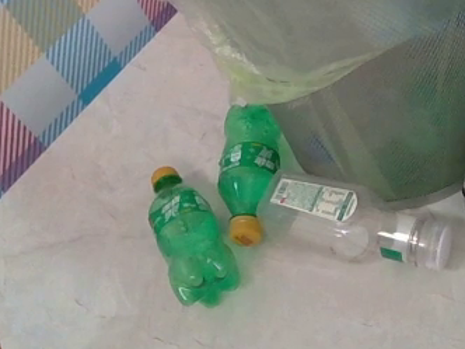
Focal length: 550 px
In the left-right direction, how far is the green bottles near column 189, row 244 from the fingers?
2.7 in to the left
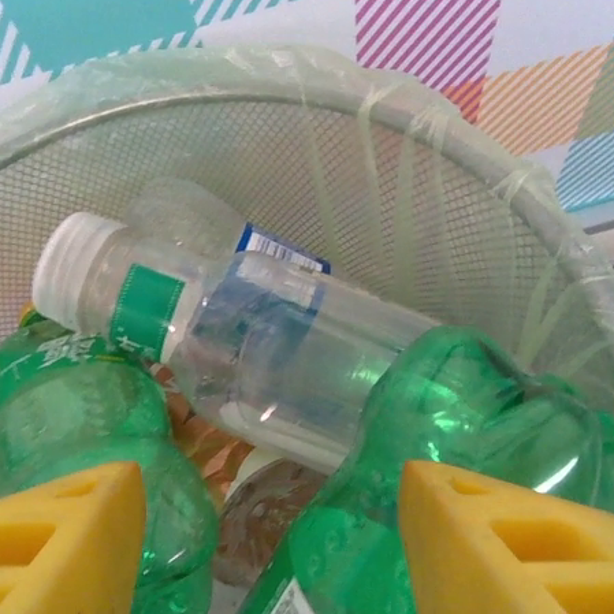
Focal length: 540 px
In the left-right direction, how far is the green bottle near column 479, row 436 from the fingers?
1.8 in to the right
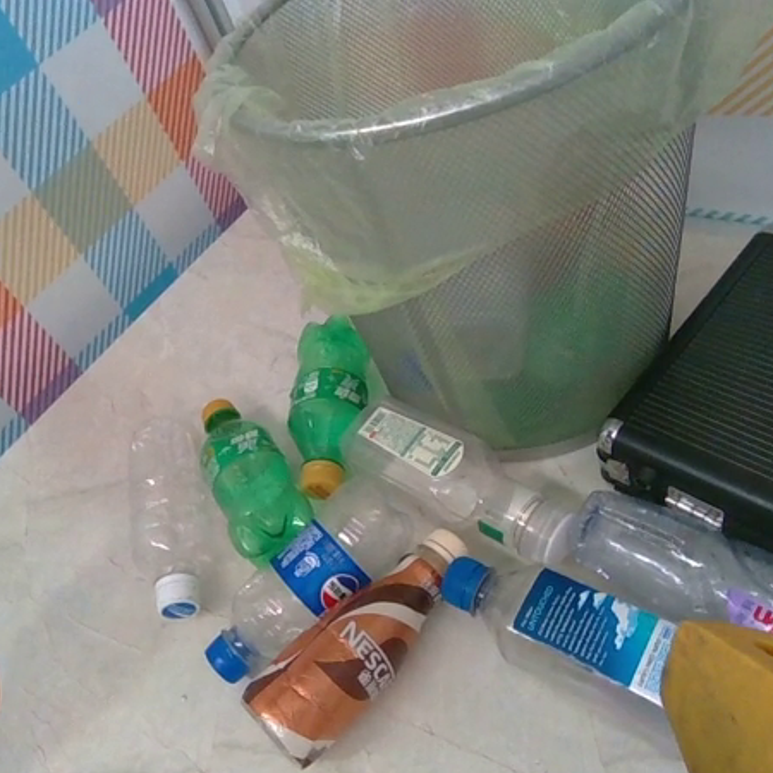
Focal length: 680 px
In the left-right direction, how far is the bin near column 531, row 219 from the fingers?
3.8 in to the right
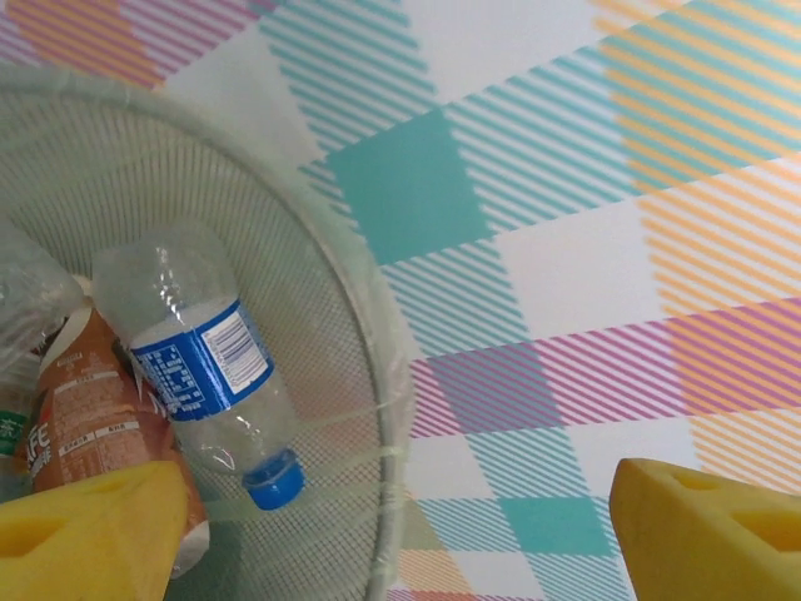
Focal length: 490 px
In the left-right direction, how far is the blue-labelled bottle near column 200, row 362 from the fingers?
3.5 in to the left
